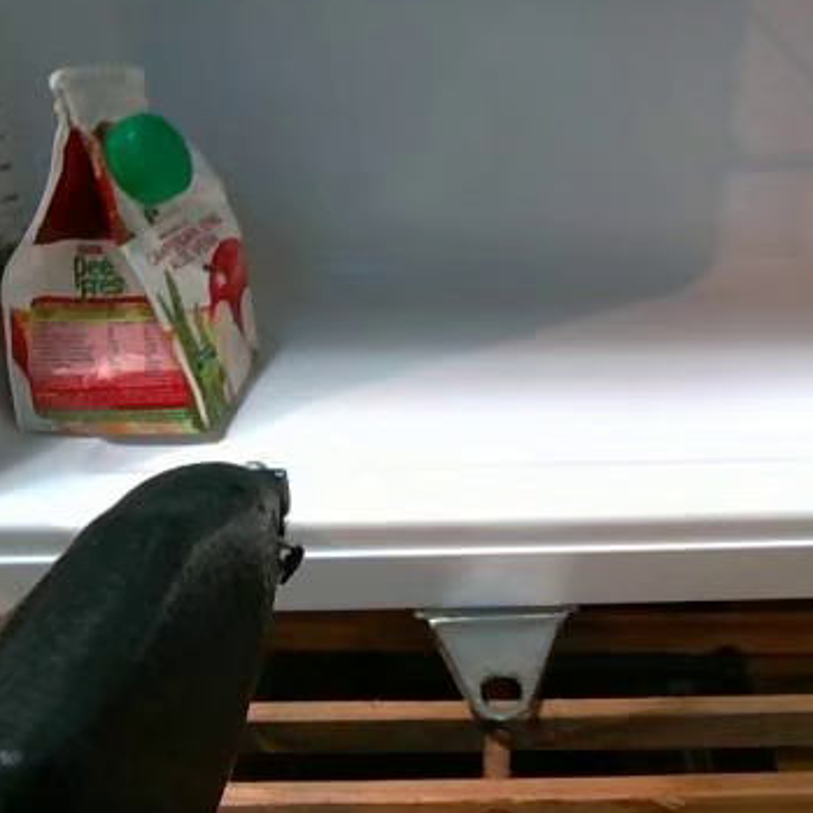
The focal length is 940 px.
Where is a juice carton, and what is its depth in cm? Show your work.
Position in the image: (126, 287)
Endpoints: (129, 68), (129, 439)
Size in the image = 439 - 68 = 371 px
Physical size ~ 12.5 cm
Distance = focal length * physical size / size in the image = 940 * 12.5 / 371 = 31.7 cm
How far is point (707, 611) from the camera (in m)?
0.316
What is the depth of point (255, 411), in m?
0.339
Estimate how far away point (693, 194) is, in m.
0.452
